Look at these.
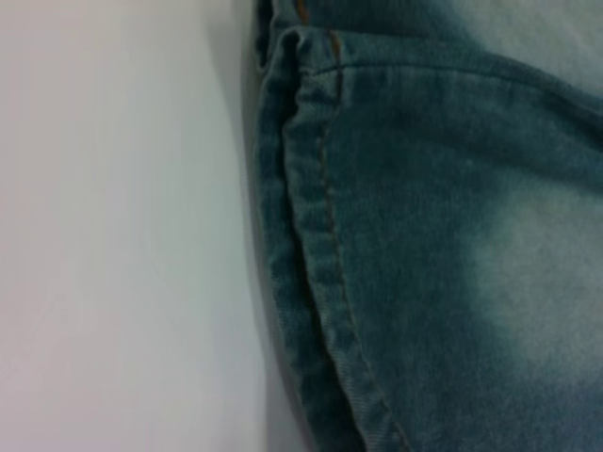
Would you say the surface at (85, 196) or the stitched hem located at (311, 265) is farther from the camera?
the stitched hem located at (311, 265)
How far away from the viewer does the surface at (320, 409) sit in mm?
about 179 mm
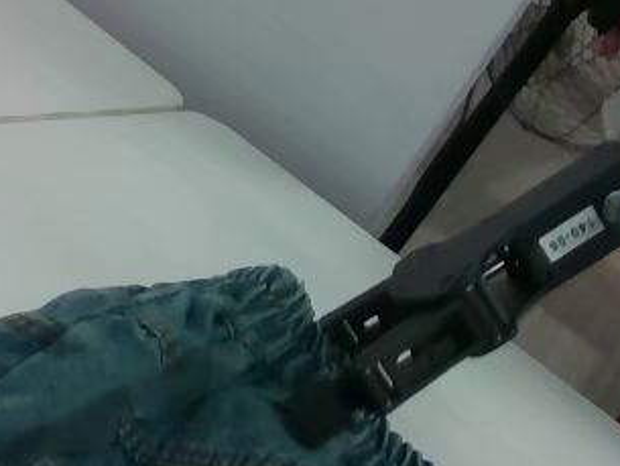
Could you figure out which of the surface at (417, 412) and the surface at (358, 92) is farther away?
the surface at (358, 92)
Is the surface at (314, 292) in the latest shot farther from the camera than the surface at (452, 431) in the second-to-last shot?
yes
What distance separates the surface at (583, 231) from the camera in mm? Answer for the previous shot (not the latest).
about 270 mm
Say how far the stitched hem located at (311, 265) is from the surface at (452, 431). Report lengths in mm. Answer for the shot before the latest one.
about 83 mm
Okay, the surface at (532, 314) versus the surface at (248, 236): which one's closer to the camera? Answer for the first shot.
the surface at (248, 236)
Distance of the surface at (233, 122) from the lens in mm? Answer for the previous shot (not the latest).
about 176 mm
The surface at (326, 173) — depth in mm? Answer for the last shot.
about 901 mm
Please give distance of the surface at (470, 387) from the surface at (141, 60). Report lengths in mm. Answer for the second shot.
about 388 mm
